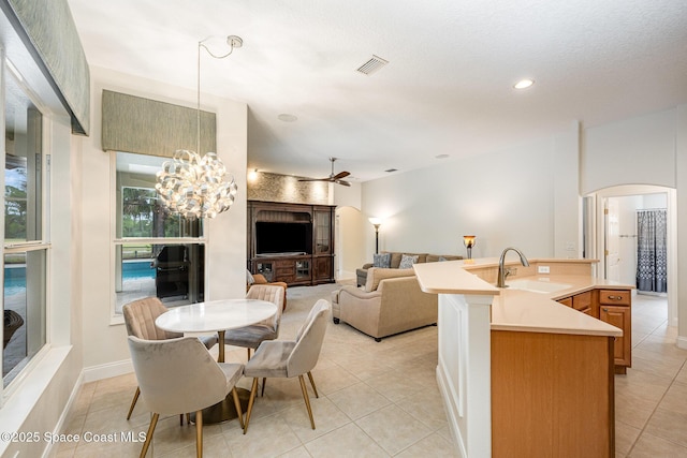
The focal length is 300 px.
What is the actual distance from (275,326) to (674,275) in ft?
18.5

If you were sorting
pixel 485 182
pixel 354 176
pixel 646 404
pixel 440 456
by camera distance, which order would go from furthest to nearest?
pixel 354 176, pixel 485 182, pixel 646 404, pixel 440 456

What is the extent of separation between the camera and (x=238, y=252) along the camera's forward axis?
11.2ft

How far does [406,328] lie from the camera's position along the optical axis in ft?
12.9

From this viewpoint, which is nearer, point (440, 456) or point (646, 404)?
point (440, 456)

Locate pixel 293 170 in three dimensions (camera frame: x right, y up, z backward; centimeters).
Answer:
(-118, 139, -704)

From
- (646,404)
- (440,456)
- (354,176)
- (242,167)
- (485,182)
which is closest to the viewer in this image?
(440,456)

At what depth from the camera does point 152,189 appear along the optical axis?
10.2 ft

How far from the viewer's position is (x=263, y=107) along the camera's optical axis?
3598mm

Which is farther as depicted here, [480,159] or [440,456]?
[480,159]

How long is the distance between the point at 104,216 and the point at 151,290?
34.8 inches

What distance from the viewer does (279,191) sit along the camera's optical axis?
7.46 metres

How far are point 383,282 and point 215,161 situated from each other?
2.33 metres

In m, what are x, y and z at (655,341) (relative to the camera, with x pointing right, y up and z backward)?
(3.82, -1.38, -3.66)

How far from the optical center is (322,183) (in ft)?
26.5

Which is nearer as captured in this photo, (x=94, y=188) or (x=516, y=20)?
(x=516, y=20)

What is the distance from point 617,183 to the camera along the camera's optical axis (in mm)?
3965

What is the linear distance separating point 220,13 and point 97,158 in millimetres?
1789

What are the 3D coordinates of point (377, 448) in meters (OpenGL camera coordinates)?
(0.21, -1.38, -1.88)

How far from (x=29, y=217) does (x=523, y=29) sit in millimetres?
3705

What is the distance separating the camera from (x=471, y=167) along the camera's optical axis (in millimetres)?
5855

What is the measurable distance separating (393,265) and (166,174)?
18.4 feet

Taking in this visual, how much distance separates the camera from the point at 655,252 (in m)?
6.18
